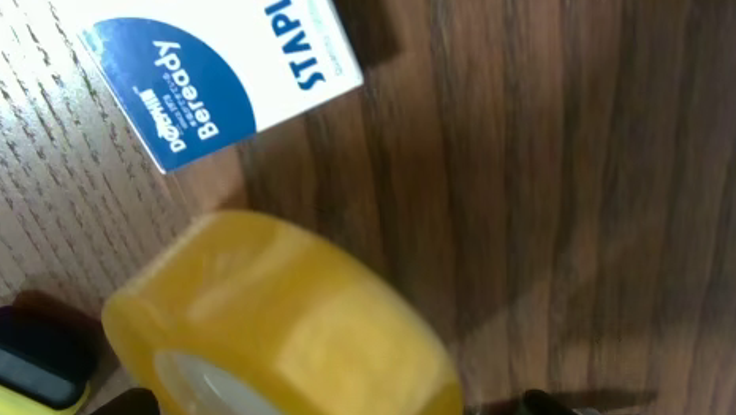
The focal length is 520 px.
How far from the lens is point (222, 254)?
79mm

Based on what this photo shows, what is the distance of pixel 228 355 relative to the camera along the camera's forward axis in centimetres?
7.1

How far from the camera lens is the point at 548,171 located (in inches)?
3.63

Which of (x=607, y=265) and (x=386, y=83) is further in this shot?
(x=607, y=265)

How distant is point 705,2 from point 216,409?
0.326 ft

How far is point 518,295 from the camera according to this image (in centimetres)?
10.5

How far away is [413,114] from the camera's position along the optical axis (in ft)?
0.280

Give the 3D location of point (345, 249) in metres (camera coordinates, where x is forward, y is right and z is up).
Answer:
(0.096, -0.004, -0.008)

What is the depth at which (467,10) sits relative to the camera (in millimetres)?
79

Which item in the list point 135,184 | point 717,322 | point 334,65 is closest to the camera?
point 334,65

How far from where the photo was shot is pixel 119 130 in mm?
83

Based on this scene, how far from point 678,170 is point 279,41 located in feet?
0.240

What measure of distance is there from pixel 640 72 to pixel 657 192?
0.077ft

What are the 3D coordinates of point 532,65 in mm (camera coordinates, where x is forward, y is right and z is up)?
(83, 25, 22)

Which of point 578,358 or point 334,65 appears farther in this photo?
point 578,358

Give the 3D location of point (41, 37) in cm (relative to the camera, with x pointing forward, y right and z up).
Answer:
(7.5, -4.9, 2.6)

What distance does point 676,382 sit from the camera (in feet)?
0.395

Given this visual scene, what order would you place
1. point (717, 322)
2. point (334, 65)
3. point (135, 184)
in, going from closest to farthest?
point (334, 65) → point (135, 184) → point (717, 322)

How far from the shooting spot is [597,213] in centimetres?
9.7

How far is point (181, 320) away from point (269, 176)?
1.13 inches

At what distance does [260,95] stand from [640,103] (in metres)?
0.062

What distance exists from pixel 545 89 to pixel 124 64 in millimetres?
63
